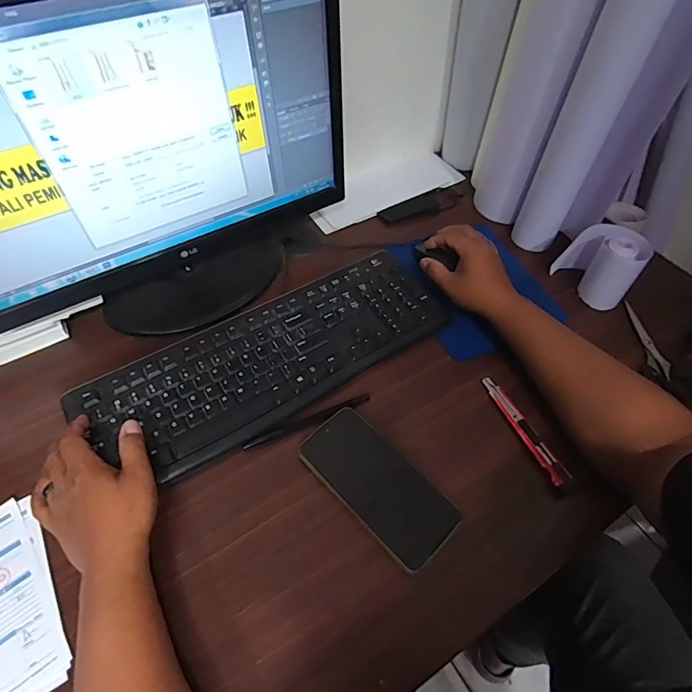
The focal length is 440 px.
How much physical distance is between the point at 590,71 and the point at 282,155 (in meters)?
0.356

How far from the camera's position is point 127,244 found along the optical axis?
1.561 feet

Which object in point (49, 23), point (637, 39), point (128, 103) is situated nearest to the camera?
point (49, 23)

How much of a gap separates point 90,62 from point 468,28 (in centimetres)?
51.3

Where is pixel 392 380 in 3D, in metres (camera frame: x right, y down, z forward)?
(0.055, 0.041, 0.519)

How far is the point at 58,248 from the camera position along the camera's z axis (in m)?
0.441

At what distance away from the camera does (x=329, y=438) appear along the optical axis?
463 millimetres

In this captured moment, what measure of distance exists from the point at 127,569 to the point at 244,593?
10.6cm

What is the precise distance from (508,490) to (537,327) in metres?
0.178

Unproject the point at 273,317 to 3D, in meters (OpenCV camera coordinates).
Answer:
(-0.091, -0.036, 0.550)

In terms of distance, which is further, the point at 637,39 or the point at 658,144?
the point at 658,144

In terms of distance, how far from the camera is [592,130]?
21.00 inches

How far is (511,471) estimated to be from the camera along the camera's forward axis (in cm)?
46.5

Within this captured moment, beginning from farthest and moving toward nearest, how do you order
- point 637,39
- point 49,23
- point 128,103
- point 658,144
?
point 658,144 > point 637,39 > point 128,103 > point 49,23

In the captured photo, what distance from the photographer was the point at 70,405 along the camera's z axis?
487 millimetres

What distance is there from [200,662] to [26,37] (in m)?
0.505

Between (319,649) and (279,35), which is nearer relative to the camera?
(319,649)

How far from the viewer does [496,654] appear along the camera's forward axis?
897mm

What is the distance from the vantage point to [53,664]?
1.177 ft

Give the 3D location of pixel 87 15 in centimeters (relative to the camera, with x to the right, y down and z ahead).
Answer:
(-19.9, -25.4, 33.8)

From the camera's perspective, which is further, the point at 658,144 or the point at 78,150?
the point at 658,144

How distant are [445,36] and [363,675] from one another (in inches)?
31.42

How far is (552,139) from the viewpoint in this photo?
1.838 ft
